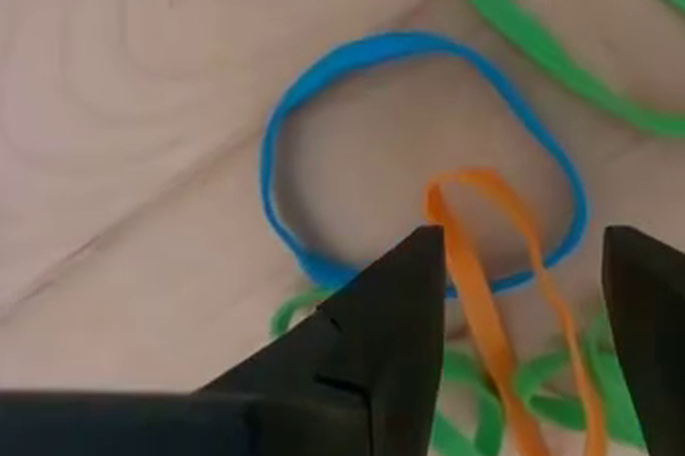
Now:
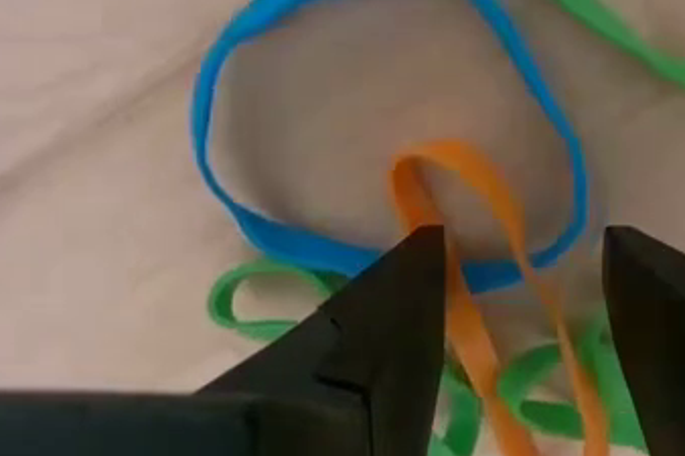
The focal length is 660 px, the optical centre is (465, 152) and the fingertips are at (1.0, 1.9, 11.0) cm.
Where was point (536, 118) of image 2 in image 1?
[538, 153]
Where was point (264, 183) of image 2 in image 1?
[318, 225]
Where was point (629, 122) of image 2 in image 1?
[614, 162]
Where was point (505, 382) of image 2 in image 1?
[523, 383]
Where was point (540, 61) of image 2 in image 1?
[536, 111]
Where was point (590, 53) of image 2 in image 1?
[577, 112]
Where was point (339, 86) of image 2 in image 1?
[375, 140]
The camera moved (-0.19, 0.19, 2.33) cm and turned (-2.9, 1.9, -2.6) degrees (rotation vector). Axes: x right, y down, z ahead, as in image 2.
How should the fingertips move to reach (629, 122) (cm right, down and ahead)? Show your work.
Same point in image 1: (614, 162)
Lens distortion: small
Corrected for the turn = (614, 162) rotated by (2.9, -1.9, 2.6) degrees = (591, 135)
Parallax in x = 591 − 629 = -38 px
Pixels from centre = 591 − 465 = 126 px
Depth = (focal length × move right − pixels from centre × move ahead) / parallax = (660 × (-0.19) − 126 × 2.33) / (-38) = (-125.4 − 293.58) / (-38) = -418.98 / (-38) = 11.0 cm
Right of the camera = (x − centre x) × depth / focal length = (629 − 465) × 11.0 / 660 = 2.7 cm
Down from the camera = (y − centre y) × depth / focal length = (122 − 152) × 11.0 / 660 = -0.5 cm
From the fingertips = (right, down, depth) − fingertips = (2.7, -0.5, 11.0) − (1.0, 1.9, 11.0) = (1.7, -2.4, 0.0) cm
Is that point where the fingertips would close? no
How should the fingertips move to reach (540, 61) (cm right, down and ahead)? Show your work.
Same point in image 1: (536, 111)
Lens distortion: small
Corrected for the turn = (536, 111) rotated by (2.9, -1.9, 2.6) degrees = (517, 80)
Parallax in x = 517 − 540 = -23 px
Pixels from centre = 517 − 465 = 52 px
Depth = (focal length × move right − pixels from centre × move ahead) / parallax = (660 × (-0.19) − 52 × 2.33) / (-23) = (-125.4 − 121.16) / (-23) = -246.56 / (-23) = 10.7 cm
Right of the camera = (x − centre x) × depth / focal length = (540 − 465) × 10.7 / 660 = 1.2 cm
Down from the camera = (y − centre y) × depth / focal length = (61 − 152) × 10.7 / 660 = -1.5 cm
From the fingertips = (right, down, depth) − fingertips = (1.2, -1.5, 10.7) − (1.0, 1.9, 11.0) = (0.2, -3.4, -0.3) cm
Is that point where the fingertips would close? no
